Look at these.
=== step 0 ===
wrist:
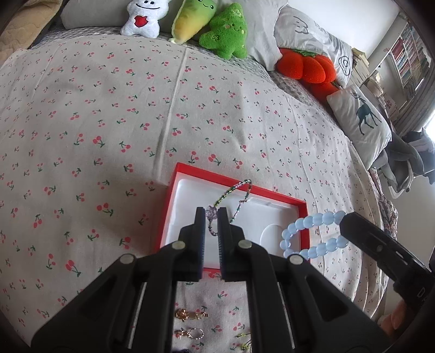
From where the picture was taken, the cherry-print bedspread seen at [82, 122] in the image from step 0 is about 17.2 centimeters away.
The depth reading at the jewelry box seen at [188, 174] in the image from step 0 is 16.5 centimeters.
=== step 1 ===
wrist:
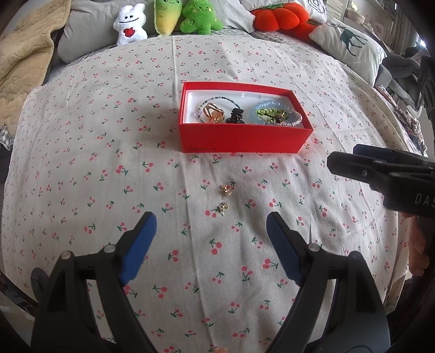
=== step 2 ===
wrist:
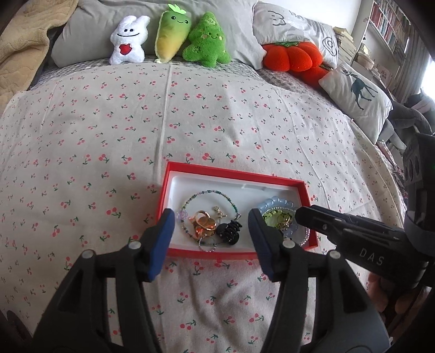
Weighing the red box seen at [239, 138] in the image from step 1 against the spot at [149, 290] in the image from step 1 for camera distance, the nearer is the spot at [149, 290] in the image from step 1.
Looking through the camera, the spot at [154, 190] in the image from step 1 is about 19.3 centimeters away.
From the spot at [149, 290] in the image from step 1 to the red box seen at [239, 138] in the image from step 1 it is 20.7 centimeters.
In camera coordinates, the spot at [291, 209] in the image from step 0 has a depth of 20.1 centimeters.
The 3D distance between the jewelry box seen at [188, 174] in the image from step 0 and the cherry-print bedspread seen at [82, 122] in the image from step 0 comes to 16.8 centimeters.
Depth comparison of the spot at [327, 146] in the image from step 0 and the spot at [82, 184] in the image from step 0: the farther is the spot at [327, 146] in the image from step 0.
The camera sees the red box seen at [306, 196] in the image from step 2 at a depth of 19.0 centimeters.
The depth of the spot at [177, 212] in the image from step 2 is 16.6 centimeters.
